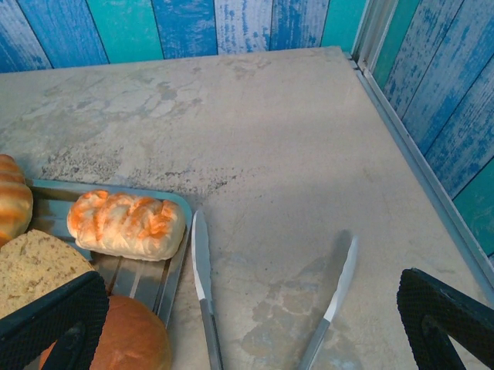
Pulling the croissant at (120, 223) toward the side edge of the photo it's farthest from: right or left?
right
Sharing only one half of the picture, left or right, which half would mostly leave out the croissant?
right
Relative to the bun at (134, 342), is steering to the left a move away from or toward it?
toward
